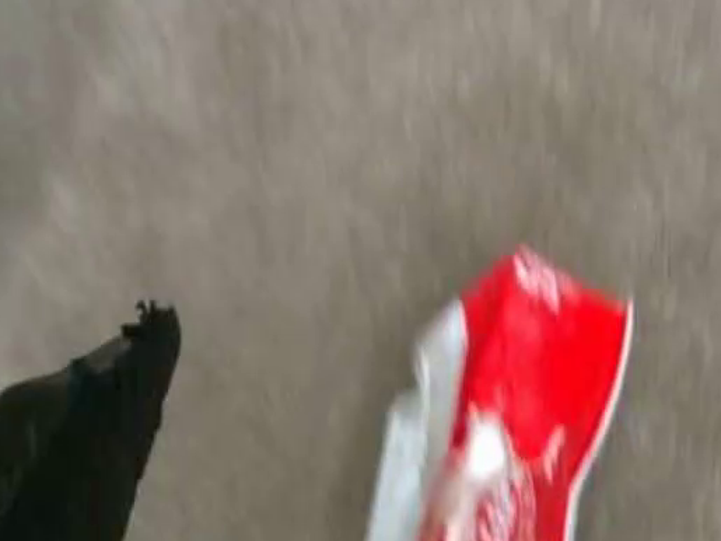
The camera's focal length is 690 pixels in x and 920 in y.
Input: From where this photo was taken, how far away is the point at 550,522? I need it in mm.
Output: 225 mm.
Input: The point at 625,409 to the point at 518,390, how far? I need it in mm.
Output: 60 mm.
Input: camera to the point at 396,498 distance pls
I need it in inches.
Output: 8.9 in.
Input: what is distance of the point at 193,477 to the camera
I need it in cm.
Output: 26.2 cm.
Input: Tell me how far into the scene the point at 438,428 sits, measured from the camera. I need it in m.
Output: 0.226 m.
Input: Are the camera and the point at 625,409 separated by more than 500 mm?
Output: No.
